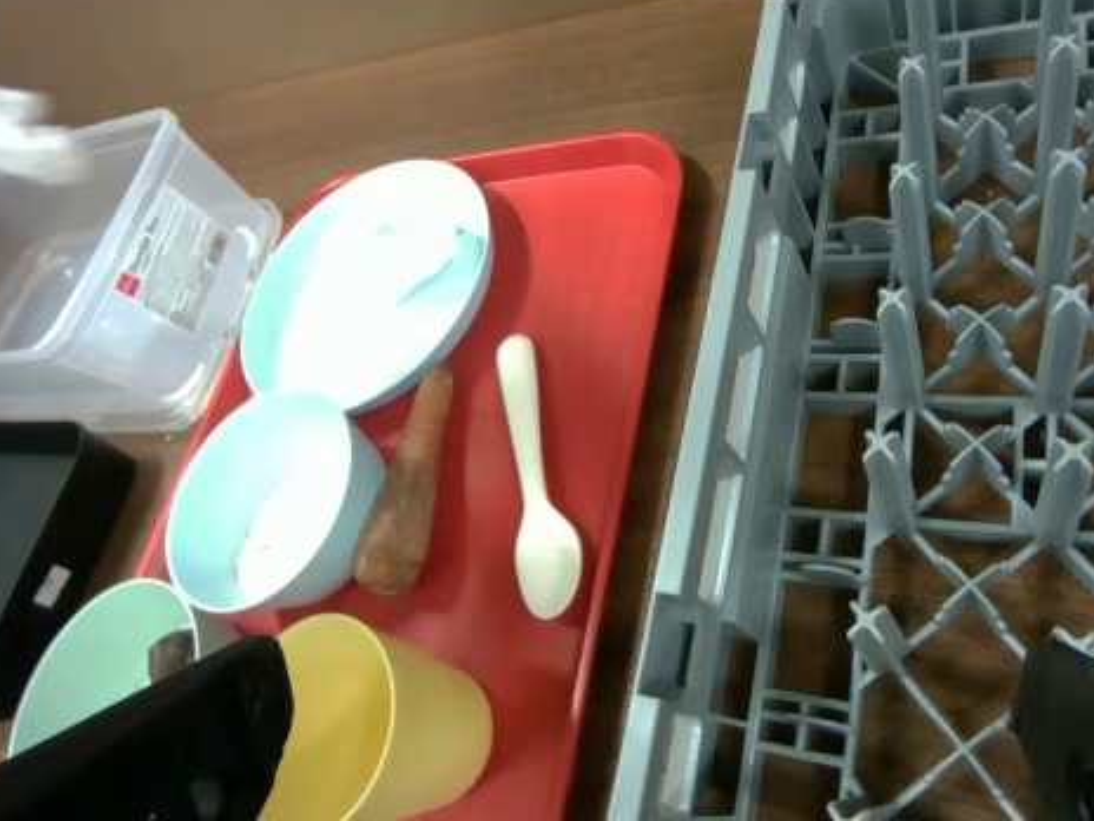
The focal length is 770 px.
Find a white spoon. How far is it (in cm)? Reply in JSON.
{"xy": [548, 550], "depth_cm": 35.0}
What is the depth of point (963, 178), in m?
0.352
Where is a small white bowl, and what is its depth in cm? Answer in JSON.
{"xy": [279, 482], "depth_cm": 42.1}
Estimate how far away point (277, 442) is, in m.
0.418
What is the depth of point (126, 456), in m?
0.495
